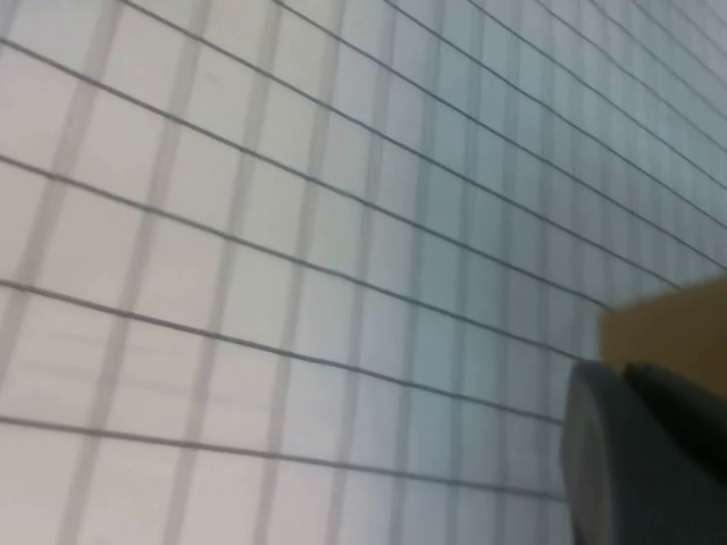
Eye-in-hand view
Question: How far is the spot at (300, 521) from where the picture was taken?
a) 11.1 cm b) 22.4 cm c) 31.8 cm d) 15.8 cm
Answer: c

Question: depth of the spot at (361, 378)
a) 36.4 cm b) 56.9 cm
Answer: a

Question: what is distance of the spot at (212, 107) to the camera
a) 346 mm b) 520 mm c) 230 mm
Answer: a

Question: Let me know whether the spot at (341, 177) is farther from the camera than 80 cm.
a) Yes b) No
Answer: b

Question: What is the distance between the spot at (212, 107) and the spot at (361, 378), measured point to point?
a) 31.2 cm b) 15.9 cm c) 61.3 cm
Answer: b

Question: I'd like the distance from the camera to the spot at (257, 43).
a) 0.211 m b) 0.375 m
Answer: b

